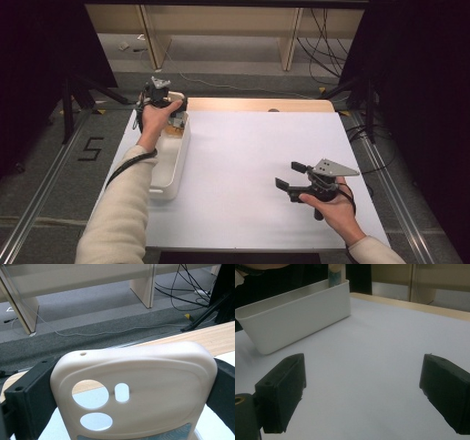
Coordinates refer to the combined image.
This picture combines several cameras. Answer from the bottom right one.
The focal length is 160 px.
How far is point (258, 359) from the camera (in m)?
0.349
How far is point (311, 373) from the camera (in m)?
0.290
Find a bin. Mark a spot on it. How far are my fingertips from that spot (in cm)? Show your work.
Where the fingertips would meet: at (361, 361), depth ≈ 11.2 cm
Bin: at (295, 319), depth ≈ 35.6 cm
Forward = object depth - fingertip depth = 35.6 - 11.2 = 24.4 cm
Right of the fingertips ≈ -12.7 cm
Down from the fingertips ≈ -7.9 cm
Distance = sqrt(forward^2 + right^2 + down^2) = sqrt(24.4^2 + (-12.7)^2 + (-7.9)^2) = 28.6 cm
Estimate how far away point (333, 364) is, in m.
0.299
